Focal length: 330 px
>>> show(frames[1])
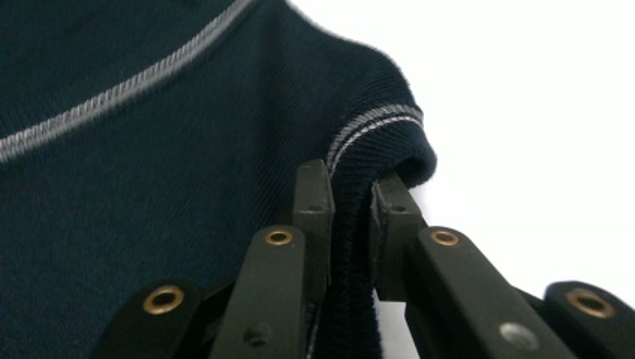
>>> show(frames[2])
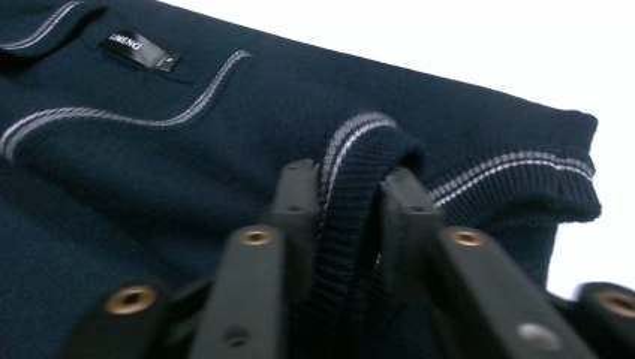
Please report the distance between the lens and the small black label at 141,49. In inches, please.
8.0 in.

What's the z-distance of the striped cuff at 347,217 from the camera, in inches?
Looks like 3.6 in.

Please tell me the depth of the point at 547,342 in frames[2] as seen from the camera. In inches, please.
I'd say 1.8 in.

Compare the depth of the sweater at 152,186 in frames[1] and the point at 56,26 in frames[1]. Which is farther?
The point at 56,26 in frames[1] is the farther one.

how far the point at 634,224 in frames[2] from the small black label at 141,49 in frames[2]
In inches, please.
Straight line: 10.8 in.

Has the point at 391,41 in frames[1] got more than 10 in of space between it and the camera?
No

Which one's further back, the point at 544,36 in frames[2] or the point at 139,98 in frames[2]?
The point at 544,36 in frames[2] lies farther out.

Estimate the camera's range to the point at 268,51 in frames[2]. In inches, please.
I'd say 7.6 in.

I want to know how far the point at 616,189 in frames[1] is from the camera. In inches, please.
I'd say 5.3 in.

